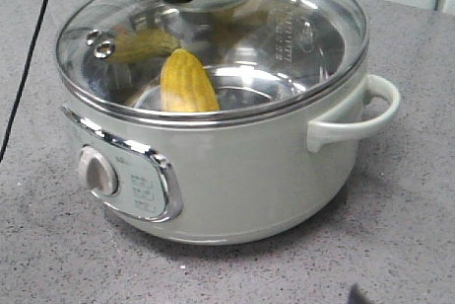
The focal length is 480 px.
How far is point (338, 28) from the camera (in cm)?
38.6
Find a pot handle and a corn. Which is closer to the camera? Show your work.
Pot handle: pixel (322, 132), depth ≈ 31.3 cm
Corn: pixel (186, 88), depth ≈ 40.6 cm
Depths: 31.3 < 40.6
Closer to the camera: pot handle
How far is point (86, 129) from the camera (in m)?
0.34
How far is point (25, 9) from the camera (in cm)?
77.0
